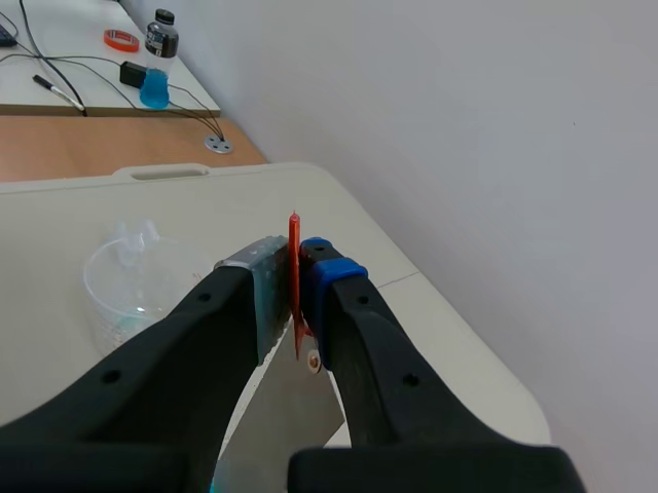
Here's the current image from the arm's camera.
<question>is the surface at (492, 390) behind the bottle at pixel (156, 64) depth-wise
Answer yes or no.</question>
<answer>No</answer>
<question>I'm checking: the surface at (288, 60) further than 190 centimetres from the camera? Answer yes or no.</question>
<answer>No</answer>
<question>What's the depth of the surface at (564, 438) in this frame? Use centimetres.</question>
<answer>64.4</answer>
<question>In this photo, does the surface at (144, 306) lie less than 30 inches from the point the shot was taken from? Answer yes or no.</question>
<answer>Yes</answer>
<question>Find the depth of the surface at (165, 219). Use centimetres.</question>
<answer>48.1</answer>
